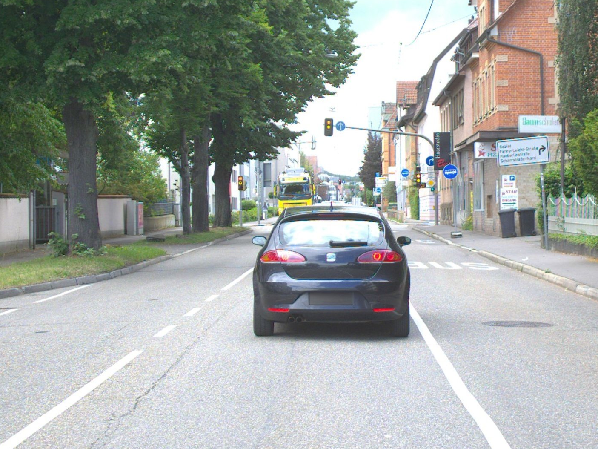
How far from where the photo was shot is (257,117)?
228 feet

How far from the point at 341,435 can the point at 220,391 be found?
2.51 metres

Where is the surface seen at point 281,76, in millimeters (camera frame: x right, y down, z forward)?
(-782, -6407, 63878)

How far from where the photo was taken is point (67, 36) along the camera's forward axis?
33713 mm

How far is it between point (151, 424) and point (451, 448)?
231cm

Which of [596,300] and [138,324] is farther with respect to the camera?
[596,300]

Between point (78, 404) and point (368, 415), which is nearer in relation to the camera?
point (368, 415)

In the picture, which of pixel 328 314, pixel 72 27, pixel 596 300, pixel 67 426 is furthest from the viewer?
pixel 72 27

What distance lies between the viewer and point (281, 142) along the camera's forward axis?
74583mm

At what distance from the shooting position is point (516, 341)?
15.9 meters

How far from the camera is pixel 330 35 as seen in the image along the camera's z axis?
7157 cm

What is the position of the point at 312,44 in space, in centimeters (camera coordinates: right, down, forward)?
(59, -796, 6489)

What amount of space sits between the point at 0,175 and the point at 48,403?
92.4ft

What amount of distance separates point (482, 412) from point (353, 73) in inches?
2585

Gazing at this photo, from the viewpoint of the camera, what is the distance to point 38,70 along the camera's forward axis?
35.9m

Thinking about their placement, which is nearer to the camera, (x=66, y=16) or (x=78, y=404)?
(x=78, y=404)

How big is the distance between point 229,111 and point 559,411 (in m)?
59.1

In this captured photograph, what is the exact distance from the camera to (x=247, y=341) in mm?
15850

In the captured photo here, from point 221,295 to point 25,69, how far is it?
35.3 ft

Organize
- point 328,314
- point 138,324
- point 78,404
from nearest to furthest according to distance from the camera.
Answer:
point 78,404, point 328,314, point 138,324

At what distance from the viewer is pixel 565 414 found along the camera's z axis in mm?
10714

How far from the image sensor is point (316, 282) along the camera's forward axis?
49.6ft

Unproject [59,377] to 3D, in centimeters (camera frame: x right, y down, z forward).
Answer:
(-217, 138, 1327)
